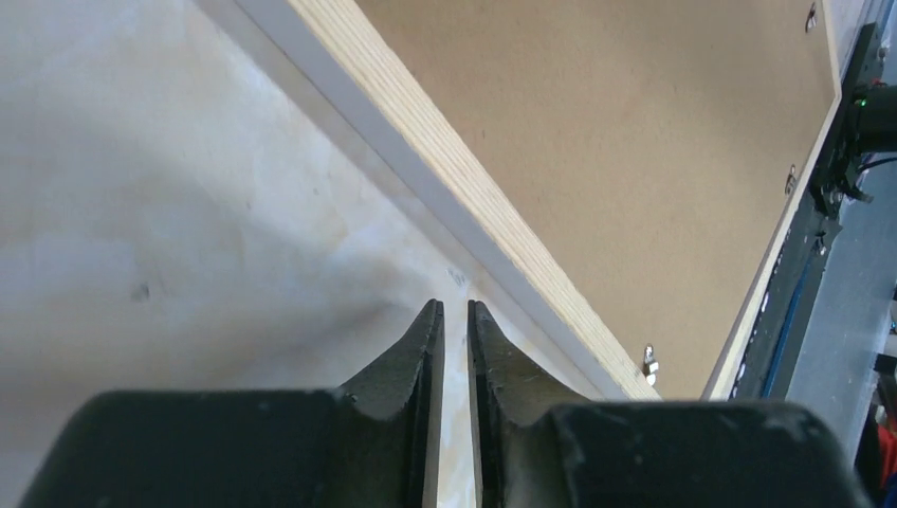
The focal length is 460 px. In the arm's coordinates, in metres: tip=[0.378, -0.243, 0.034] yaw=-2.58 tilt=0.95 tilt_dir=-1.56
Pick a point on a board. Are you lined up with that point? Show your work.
Board: at (605, 122)
Spot straight below the gripper: (426, 304)
Gap right in the picture ≈ 0.083 m
Gap up in the picture ≈ 0.070 m
Picture right, in the arm's axes = (cos(yaw), sin(yaw)) = (cos(-2.58), sin(-2.58)) = (-0.846, -0.533)
Picture up, in the arm's axes = (-sin(yaw), cos(yaw)) = (0.533, -0.846)
Move = gap right × picture right + gap up × picture up = 0.083 × (-0.846, -0.533) + 0.070 × (0.533, -0.846) = (-0.033, -0.103) m
Target = tip + move = (0.378, -0.243) + (-0.033, -0.103) = (0.345, -0.346) m
Distance to move = √((-0.033)² + (-0.103)²) = 0.108 m
Lined up (within 0.02 m)? 0.108 ≥ 0.02, so no
